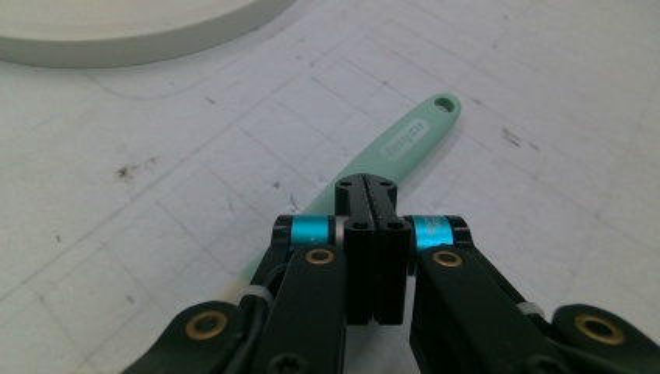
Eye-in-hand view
Camera-to-spot at pixel column 95, row 328 range? around 9.2 cm
How far do you reckon the spot at pixel column 397, row 142 is from the mint-green tool handle at column 408, row 141? around 0.4 cm
What is the depth value of the mint-green tool handle at column 408, row 141? around 12.4 cm
Which is closer to the camera if you compare the spot at pixel column 572, row 22 and the spot at pixel column 192, row 211? the spot at pixel column 192, row 211
Estimate the distance that separates the spot at pixel column 561, row 147 and the spot at pixel column 430, row 108. around 5.6 cm
The spot at pixel column 179, row 119 is how far from the camera? around 12.9 cm
I'd like the distance from the camera to the spot at pixel column 397, row 142. around 12.4 cm
I'm wondering how far the spot at pixel column 95, row 328 is from the spot at pixel column 192, row 211. around 4.1 cm
